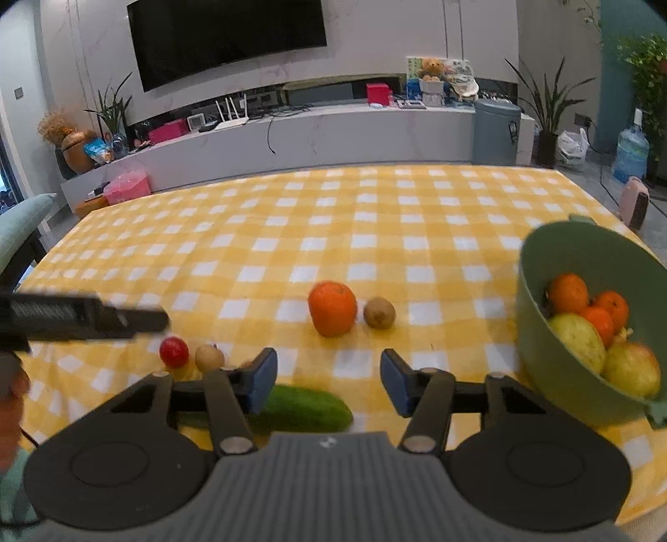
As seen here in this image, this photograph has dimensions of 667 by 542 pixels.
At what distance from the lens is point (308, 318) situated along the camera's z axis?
11.41 inches

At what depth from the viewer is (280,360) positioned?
0.26m

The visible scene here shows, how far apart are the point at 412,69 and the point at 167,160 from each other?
160.6 centimetres

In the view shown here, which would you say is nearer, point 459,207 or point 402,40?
point 459,207

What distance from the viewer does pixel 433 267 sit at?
0.33 metres

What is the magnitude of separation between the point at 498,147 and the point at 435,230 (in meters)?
1.32

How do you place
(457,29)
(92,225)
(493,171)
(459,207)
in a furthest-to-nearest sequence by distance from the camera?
(457,29)
(92,225)
(493,171)
(459,207)

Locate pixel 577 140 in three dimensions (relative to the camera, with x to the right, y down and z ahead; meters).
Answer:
(1.613, -0.917, 1.393)

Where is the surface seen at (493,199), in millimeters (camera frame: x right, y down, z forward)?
(254, -128, 427)

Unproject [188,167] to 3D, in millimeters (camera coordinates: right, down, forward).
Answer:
(-886, -714, 1723)

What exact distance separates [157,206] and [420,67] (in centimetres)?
167.4

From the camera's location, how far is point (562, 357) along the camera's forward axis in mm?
144

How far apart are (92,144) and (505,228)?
2566 mm

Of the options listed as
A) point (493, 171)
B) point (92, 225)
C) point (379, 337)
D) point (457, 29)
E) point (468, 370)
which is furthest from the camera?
point (457, 29)

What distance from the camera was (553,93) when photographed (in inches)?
49.26

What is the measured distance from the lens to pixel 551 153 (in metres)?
1.49

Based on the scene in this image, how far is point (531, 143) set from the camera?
4.788 feet

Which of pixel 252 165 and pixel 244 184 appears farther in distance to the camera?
pixel 252 165

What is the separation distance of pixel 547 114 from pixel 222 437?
7.139 ft

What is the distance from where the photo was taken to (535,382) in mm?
191

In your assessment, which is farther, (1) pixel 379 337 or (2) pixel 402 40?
(2) pixel 402 40

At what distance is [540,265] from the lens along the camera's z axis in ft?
0.79

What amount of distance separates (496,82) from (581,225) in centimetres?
190.5
